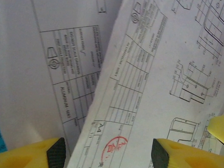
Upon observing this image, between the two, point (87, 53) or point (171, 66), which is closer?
point (87, 53)

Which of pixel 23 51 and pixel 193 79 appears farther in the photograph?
pixel 193 79

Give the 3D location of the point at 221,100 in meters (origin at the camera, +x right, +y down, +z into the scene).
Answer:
(0.128, 0.019, 0.196)

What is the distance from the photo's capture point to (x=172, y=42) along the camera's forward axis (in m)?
0.13

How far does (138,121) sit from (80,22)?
8.2cm

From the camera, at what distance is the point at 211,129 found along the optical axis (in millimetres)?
164

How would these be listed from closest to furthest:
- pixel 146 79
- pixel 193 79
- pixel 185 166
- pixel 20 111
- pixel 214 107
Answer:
pixel 185 166
pixel 20 111
pixel 146 79
pixel 193 79
pixel 214 107

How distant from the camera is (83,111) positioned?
0.10 m

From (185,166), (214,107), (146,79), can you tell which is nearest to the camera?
(185,166)

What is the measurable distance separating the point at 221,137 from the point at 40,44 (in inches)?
6.46

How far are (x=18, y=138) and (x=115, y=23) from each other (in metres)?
0.09

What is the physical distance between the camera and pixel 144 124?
0.429ft

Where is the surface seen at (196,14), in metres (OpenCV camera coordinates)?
(0.072, -0.059, 0.142)

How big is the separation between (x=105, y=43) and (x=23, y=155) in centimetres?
7.3

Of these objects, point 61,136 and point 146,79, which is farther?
point 146,79

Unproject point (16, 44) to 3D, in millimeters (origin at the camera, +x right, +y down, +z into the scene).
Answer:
(-46, -19, 77)

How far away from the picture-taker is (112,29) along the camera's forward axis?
0.336ft

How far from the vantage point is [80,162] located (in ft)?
0.34

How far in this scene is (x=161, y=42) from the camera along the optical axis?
125 millimetres

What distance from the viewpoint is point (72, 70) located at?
0.309 feet

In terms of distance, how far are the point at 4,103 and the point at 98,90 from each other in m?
0.05

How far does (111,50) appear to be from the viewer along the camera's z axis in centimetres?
10.3

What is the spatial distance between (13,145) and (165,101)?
0.11 metres
